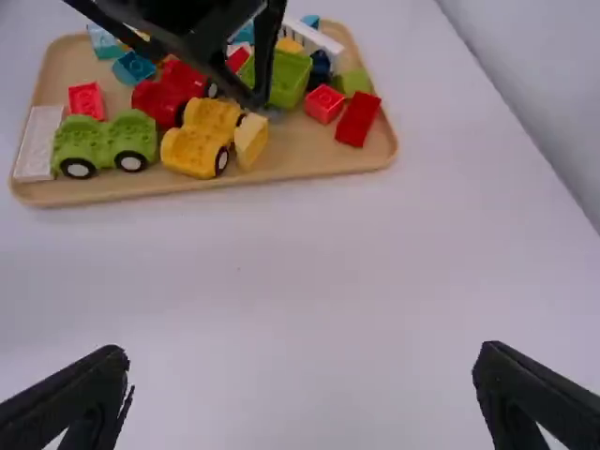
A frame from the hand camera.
> Quick one: fingertip distance to the wooden tray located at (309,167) (inches)? Leave out the unit.
11.7
> Quick one: fingertip distance to the green open-topped block located at (288,78) (inches)? Leave out the unit.
14.2
> Quick one: fingertip distance to the white block located at (39,140) (inches)? Leave out the unit.
15.5
